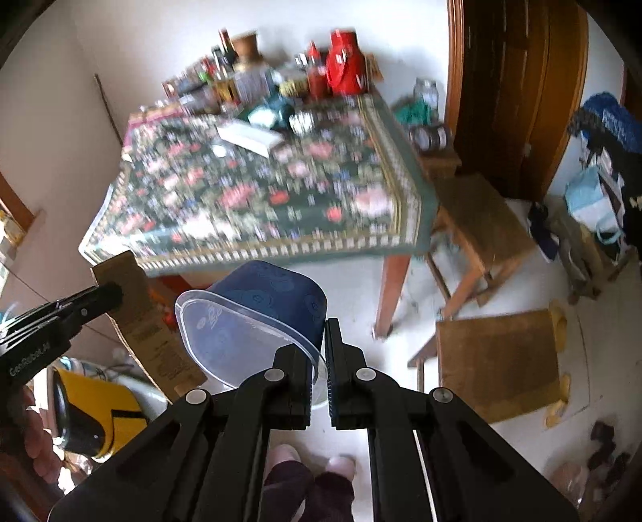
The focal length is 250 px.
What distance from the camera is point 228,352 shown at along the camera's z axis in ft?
0.42

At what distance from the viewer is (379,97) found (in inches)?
19.75

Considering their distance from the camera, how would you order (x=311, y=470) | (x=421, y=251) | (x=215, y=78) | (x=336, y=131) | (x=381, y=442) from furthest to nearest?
1. (x=311, y=470)
2. (x=215, y=78)
3. (x=336, y=131)
4. (x=421, y=251)
5. (x=381, y=442)

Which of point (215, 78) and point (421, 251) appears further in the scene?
point (215, 78)

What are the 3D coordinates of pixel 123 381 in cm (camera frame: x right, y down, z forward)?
(-65.7, 39.9, 59.4)

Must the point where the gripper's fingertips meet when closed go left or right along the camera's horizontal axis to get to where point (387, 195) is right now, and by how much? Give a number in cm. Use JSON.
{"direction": "right", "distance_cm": 9.6}

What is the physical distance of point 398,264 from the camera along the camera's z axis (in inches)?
17.86

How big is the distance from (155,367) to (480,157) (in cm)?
195.2

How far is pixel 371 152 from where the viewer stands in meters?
0.37

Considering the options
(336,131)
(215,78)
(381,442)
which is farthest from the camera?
(215,78)

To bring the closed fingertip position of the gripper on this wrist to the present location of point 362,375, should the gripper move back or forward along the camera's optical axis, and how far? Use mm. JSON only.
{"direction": "back", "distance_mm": 51}

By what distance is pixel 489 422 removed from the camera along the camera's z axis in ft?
1.09

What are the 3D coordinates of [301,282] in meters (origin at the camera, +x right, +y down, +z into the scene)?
(-0.006, 0.009, 0.124)

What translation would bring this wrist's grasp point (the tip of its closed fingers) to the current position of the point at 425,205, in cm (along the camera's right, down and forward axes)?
(14.4, -11.6, 16.5)

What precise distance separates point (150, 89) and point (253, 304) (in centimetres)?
121.9

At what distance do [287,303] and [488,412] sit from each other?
521 millimetres

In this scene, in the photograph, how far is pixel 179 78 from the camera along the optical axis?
68.6cm

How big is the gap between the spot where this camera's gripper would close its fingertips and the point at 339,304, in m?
0.91

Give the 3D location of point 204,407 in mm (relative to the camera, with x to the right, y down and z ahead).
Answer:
(-33, 43, 61)

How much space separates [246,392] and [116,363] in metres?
1.02

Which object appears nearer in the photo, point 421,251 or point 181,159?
point 421,251

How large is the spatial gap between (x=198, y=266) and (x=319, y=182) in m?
0.28

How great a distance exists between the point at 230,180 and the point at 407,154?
303 millimetres

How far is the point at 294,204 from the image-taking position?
32.8 centimetres

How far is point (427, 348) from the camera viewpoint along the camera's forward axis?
60.2 cm

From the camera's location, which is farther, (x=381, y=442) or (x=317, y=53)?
(x=317, y=53)

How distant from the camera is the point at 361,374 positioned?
79 millimetres
